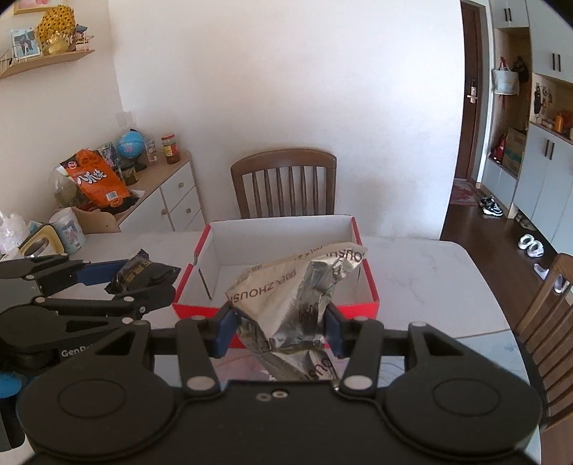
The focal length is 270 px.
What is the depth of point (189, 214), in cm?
121.0
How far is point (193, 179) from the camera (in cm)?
122.7
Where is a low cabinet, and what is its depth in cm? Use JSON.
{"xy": [172, 193], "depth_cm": 104.5}
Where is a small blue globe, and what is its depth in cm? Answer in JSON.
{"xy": [130, 143], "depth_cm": 103.2}
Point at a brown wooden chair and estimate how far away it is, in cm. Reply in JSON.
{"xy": [285, 182], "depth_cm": 117.0}
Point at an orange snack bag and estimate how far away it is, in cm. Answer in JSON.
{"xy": [99, 179], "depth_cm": 66.0}
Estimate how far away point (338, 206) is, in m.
1.253
